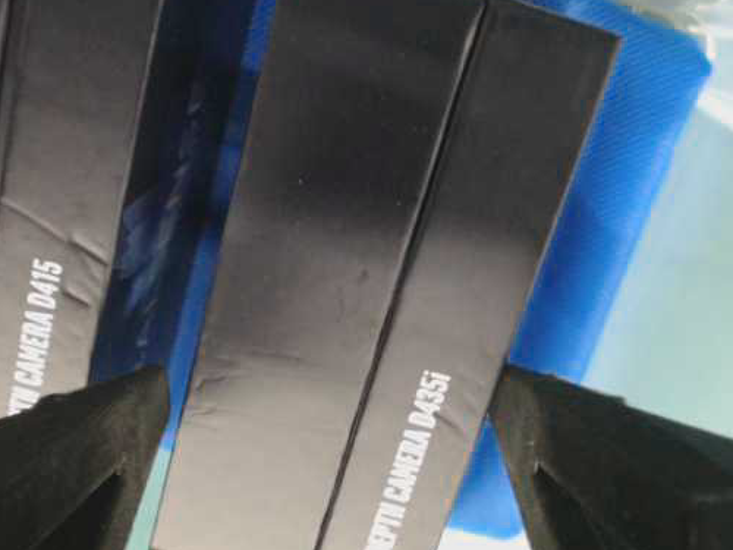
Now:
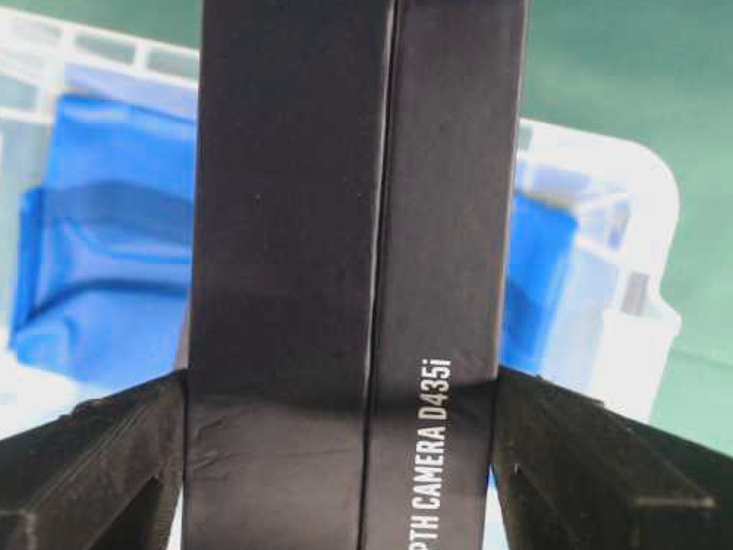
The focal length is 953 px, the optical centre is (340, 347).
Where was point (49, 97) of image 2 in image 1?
out of view
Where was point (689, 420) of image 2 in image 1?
out of view
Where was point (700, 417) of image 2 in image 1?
out of view
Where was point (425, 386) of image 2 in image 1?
moved
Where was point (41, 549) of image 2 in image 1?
on the gripper
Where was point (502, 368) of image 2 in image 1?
on the gripper
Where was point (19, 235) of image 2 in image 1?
out of view
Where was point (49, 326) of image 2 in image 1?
out of view
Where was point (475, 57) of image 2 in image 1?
out of view
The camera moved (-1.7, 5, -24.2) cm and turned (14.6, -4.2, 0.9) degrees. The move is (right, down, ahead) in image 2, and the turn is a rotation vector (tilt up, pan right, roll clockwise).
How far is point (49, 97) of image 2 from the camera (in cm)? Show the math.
In image 1: out of view, so can't triangulate
Depth ≈ 51.2 cm
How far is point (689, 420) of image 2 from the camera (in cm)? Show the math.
In image 1: out of view, so can't triangulate
Depth ≈ 49.5 cm
